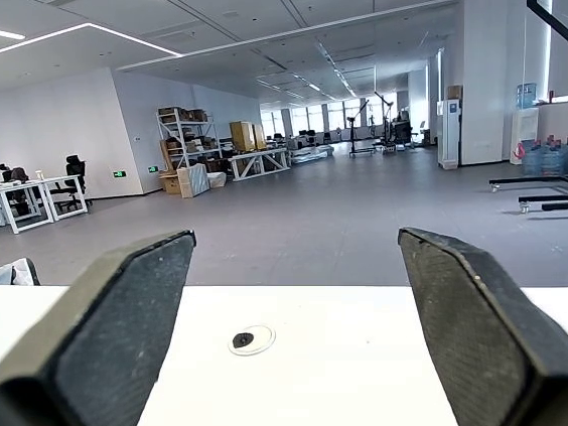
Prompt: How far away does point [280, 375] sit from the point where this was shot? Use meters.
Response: Point [280, 375] appears at a camera distance of 0.318 m.

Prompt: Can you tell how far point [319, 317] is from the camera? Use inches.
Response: Along the camera's viewing axis, point [319, 317] is 16.0 in out.

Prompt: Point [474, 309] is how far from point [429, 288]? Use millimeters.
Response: The segment joining point [429, 288] and point [474, 309] has a length of 20 mm.

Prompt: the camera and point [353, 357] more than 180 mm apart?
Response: yep

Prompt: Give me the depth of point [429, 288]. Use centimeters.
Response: Measured from the camera, point [429, 288] is 8.1 cm away.

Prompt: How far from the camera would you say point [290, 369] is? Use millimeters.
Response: In camera coordinates, point [290, 369] has a depth of 324 mm.

